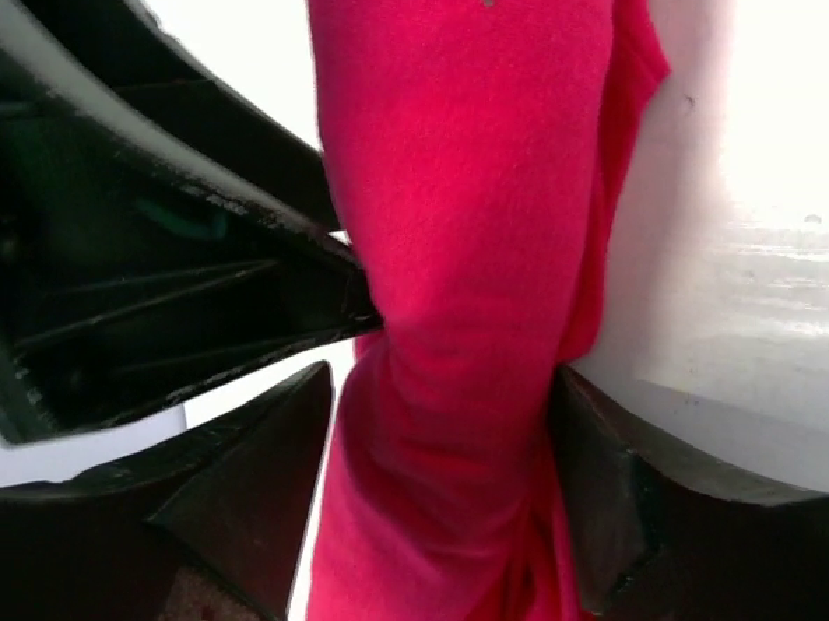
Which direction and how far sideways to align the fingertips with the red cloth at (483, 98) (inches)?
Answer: Right by 0.4 inches
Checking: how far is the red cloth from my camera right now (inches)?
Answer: 3.7 inches
